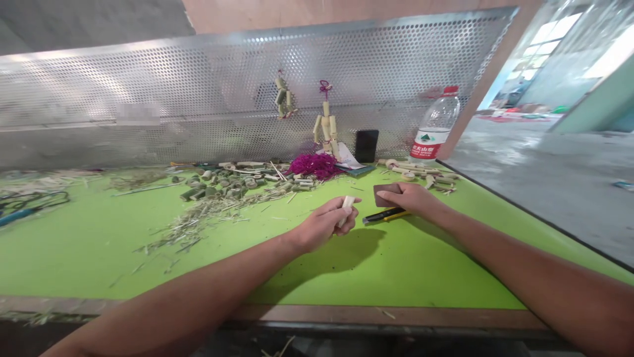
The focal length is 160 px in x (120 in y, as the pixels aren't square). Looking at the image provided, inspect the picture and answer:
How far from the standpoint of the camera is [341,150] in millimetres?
645

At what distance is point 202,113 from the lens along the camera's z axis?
1155 mm

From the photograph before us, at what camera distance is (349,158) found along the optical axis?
2.156 feet

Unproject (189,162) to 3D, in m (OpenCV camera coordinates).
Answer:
(-0.618, -0.108, 0.764)

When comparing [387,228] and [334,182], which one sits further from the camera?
[334,182]

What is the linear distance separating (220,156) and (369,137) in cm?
75.7

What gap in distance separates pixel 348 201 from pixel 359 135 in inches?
17.08

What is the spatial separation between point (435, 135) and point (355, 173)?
11.85 inches

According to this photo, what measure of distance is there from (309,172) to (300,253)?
35.3 cm

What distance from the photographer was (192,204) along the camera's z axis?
480 millimetres

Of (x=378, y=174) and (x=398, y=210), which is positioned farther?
(x=378, y=174)

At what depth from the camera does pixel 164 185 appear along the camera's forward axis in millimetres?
609

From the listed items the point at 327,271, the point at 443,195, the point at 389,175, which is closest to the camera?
the point at 327,271

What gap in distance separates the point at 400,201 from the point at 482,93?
2.266m

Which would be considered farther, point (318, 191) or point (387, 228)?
point (318, 191)

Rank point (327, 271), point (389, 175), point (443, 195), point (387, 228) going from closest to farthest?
point (327, 271) < point (387, 228) < point (443, 195) < point (389, 175)

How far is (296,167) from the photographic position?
0.558 metres

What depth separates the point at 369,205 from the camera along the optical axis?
16.46 inches

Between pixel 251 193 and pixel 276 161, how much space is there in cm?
26.8

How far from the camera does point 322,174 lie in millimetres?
535

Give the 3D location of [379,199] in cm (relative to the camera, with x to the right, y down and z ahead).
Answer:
(15.0, 6.4, 36.5)

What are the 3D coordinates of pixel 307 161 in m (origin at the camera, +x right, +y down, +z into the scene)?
(-0.026, -0.082, 0.539)

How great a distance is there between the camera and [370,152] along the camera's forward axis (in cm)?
63.7
